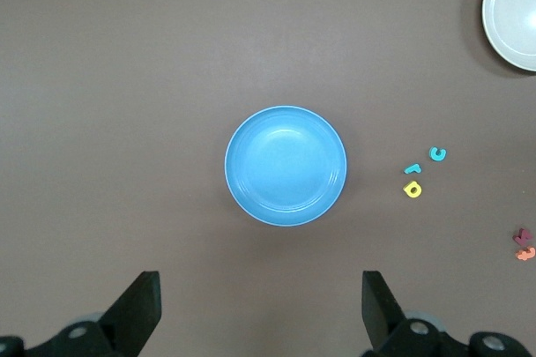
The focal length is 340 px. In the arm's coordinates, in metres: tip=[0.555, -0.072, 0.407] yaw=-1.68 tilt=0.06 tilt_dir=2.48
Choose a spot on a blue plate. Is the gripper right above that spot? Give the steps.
Blue plate: pixel (286, 154)
Going straight down, the gripper lands at: (285, 153)
Gap right in the image ≈ 0.000 m
Gap up in the image ≈ -0.003 m
Image right, in the arm's axes = (cos(yaw), sin(yaw)) = (cos(-1.68), sin(-1.68)) = (-0.109, -0.994)
Image up, in the arm's axes = (-sin(yaw), cos(yaw)) = (0.994, -0.109)
Move = gap right * image right + gap up * image up = 0.000 * (-0.109, -0.994) + (-0.003) * (0.994, -0.109) = (-0.003, 0.000) m
Target = tip + move = (0.555, -0.072) + (-0.003, 0.000) = (0.552, -0.072) m
Length of the move = sqrt((-0.003)^2 + 0.000^2) = 0.003 m
Lined up (within 0.02 m)? 0.003 < 0.02, so yes
